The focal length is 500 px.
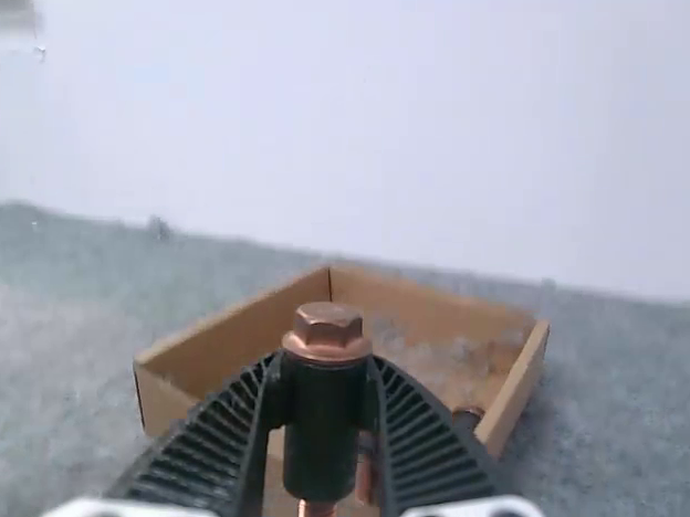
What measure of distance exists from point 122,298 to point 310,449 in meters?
0.330

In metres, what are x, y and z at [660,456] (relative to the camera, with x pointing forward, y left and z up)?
(0.236, -0.148, -0.093)

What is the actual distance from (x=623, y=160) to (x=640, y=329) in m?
0.130

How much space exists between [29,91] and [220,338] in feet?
1.496

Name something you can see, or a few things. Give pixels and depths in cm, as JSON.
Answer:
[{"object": "box", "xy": [212, 327], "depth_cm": 27.3}]

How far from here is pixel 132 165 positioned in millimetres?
541

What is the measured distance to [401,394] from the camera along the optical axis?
10.4 cm

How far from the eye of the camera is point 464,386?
28.5cm

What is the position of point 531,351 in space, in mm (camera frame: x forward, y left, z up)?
(246, -91, -45)

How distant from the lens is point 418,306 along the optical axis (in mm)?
327

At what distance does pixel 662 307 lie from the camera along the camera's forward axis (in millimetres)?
382

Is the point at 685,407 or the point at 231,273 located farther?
the point at 231,273

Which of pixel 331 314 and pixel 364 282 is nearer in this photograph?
pixel 331 314

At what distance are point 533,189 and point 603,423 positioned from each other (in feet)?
0.696

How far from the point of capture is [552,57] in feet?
1.229

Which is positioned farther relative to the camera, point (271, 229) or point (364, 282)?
point (271, 229)

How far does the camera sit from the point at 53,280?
433 mm

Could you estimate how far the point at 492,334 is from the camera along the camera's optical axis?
0.985 feet
